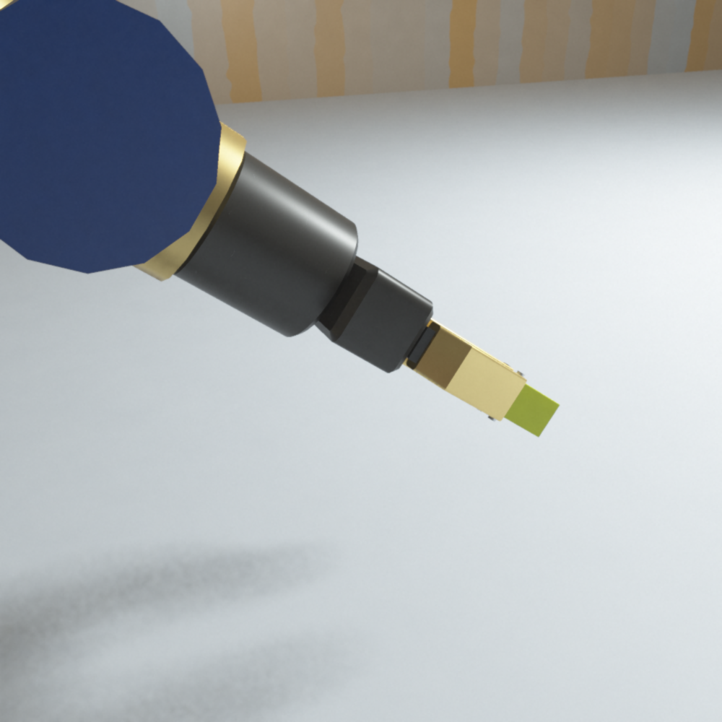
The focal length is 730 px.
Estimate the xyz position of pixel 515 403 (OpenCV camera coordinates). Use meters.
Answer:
(0.084, 0.023, 0.398)

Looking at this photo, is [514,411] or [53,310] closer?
[514,411]

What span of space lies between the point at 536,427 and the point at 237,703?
217mm

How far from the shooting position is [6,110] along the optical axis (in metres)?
0.267

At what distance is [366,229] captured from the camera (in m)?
1.230

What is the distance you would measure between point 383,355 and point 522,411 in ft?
0.315

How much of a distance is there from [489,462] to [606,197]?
0.968 metres

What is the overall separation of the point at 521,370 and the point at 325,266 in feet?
1.381

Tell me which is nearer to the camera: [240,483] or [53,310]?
[240,483]

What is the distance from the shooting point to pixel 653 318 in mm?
844

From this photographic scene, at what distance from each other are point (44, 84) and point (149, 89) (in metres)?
0.039

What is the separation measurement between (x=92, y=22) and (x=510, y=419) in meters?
0.272

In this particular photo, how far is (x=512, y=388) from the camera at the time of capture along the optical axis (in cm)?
37.7

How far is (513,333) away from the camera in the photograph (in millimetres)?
815

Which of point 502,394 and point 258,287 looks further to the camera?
point 502,394

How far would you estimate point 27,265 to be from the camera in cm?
109.7

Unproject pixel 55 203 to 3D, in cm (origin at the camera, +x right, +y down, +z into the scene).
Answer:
(-11.9, -6.1, 28.6)

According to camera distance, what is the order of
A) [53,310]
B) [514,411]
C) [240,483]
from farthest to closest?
[53,310] → [240,483] → [514,411]

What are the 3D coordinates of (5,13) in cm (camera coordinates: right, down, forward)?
(-12.4, -12.1, 25.6)

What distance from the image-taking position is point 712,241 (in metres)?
1.112

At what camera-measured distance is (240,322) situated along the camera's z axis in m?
0.867

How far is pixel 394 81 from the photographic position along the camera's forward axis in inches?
133.35

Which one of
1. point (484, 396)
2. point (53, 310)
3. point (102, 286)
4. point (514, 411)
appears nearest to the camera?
point (484, 396)
